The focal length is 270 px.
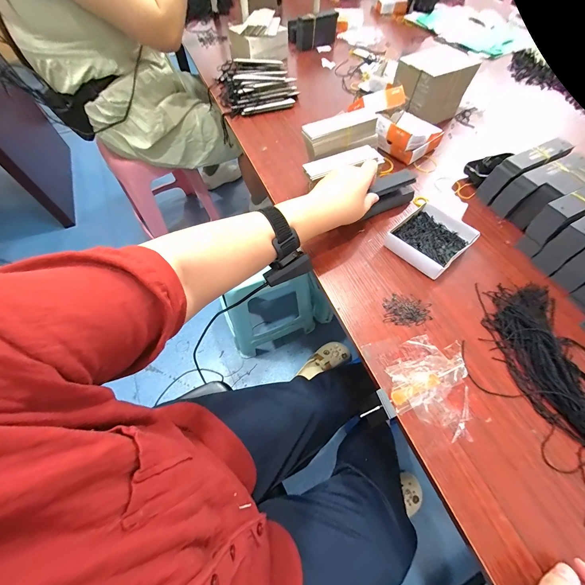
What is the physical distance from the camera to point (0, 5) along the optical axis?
57.6 centimetres

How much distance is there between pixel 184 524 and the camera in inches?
8.47

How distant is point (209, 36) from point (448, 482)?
4.279 ft

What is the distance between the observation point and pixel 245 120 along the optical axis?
645mm

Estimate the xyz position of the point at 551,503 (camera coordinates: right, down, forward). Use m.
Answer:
(0.261, 0.213, 0.269)

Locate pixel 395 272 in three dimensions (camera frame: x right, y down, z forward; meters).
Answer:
(0.160, -0.032, 0.413)

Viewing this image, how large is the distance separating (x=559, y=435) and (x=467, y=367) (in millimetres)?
110

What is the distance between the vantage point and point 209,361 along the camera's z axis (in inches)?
43.68

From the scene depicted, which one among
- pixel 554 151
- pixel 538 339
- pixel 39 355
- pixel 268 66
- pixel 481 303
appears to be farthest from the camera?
pixel 268 66

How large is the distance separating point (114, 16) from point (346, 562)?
1198mm

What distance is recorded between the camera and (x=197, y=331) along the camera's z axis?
1164 millimetres

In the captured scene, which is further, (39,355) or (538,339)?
(538,339)

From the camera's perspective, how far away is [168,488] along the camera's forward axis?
21.2cm

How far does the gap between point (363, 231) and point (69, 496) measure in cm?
44.8

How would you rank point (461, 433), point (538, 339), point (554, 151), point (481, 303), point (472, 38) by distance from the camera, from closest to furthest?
point (461, 433)
point (538, 339)
point (481, 303)
point (554, 151)
point (472, 38)

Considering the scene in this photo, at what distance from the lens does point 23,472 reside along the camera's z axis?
0.439ft

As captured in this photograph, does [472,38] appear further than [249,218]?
Yes

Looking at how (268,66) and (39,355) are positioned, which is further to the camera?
(268,66)

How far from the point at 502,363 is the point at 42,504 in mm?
446

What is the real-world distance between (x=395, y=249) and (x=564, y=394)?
0.866ft

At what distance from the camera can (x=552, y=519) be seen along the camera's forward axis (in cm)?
26.0

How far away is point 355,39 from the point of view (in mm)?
844

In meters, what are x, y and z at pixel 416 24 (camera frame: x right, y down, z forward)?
(0.437, -0.942, 0.937)
